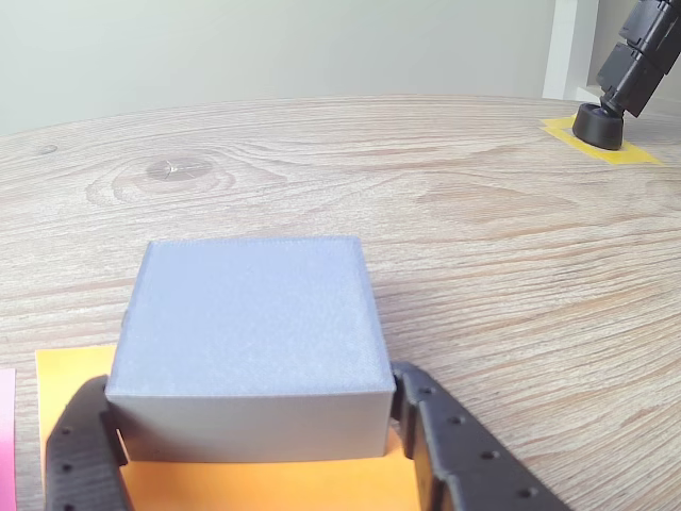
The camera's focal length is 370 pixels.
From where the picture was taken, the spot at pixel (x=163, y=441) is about 11.2 centimeters away.
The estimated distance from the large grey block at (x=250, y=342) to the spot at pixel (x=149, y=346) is 3.0 centimeters.
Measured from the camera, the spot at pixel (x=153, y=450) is 11.5 centimeters away.
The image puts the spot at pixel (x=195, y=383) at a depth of 10.4 centimeters.
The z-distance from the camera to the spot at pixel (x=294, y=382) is 10.5 centimeters.
